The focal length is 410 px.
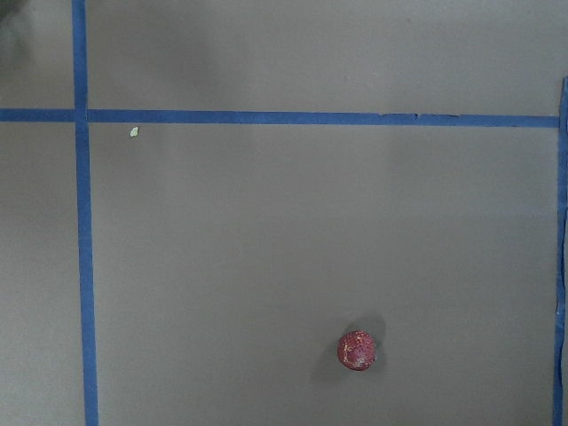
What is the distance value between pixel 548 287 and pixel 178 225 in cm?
32.2

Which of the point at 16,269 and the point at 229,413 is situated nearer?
the point at 16,269

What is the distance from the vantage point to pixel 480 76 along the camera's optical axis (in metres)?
0.346

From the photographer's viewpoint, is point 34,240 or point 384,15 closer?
point 34,240

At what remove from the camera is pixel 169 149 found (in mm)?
319

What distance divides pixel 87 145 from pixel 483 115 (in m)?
0.320

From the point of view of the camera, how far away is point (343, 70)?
333mm

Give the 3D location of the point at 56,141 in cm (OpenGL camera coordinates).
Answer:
(-17.1, 5.5, -30.9)

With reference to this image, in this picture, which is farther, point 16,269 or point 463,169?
point 463,169

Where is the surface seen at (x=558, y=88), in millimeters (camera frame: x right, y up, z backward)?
(237, 110, -355)

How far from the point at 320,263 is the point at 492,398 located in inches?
7.75

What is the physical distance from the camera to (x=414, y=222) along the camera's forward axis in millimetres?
345

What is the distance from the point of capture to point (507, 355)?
36.1 centimetres

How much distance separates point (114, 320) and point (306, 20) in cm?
27.9

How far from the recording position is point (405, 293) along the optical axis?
347 millimetres

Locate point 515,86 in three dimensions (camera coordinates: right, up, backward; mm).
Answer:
(196, 110, -351)

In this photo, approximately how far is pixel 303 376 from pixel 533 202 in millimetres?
248

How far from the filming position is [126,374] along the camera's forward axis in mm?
323

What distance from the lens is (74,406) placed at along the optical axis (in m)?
0.319

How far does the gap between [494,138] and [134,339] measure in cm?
33.9

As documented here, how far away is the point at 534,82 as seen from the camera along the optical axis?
0.352m
